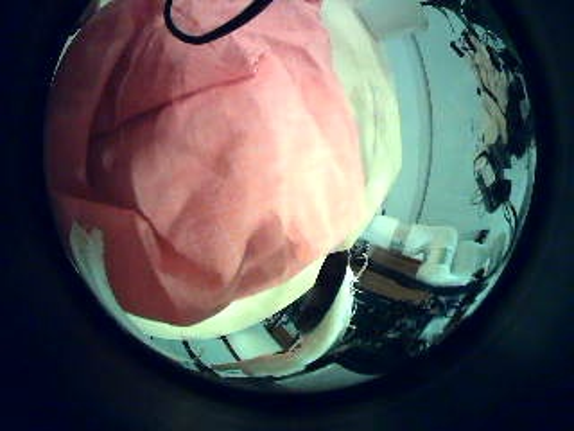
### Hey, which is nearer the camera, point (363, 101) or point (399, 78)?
point (363, 101)

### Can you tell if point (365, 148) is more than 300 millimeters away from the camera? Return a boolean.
False

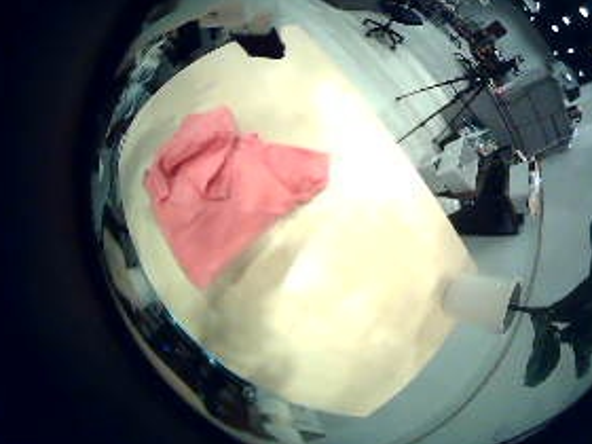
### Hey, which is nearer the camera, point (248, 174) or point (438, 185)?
point (248, 174)

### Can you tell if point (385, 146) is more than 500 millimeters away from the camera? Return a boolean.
False

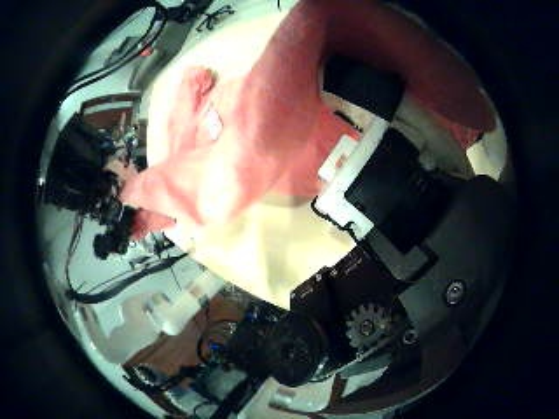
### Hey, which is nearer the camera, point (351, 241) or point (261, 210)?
point (351, 241)

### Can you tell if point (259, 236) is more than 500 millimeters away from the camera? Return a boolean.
False

